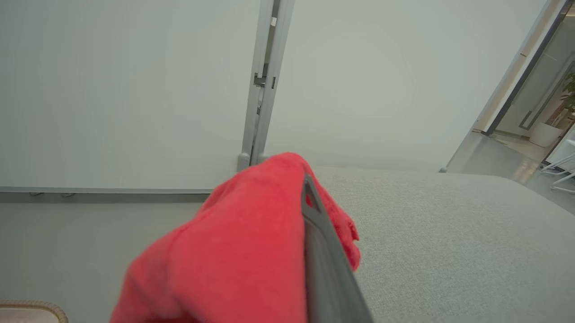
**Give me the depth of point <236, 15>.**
56.2 centimeters

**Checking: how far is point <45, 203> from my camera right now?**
71.0 centimeters

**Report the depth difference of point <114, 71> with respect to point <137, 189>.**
-20.2 centimeters

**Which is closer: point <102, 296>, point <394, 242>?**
point <394, 242>

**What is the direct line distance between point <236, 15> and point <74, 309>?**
82.9 centimeters

